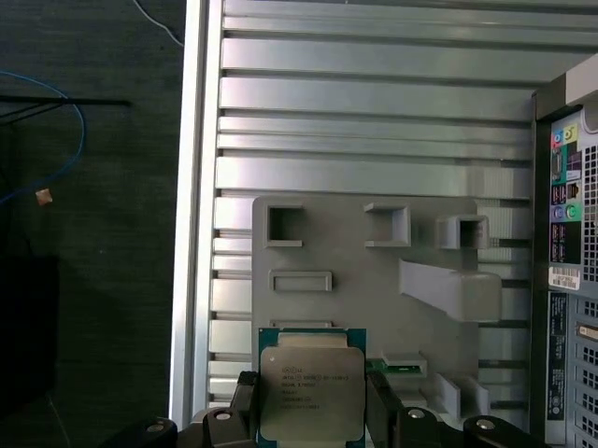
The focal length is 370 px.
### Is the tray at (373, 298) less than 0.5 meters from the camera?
Yes

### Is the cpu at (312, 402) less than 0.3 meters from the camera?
Yes

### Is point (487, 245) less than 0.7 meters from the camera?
Yes

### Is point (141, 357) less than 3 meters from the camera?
Yes

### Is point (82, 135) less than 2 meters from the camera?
Yes

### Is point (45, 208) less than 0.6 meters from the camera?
No

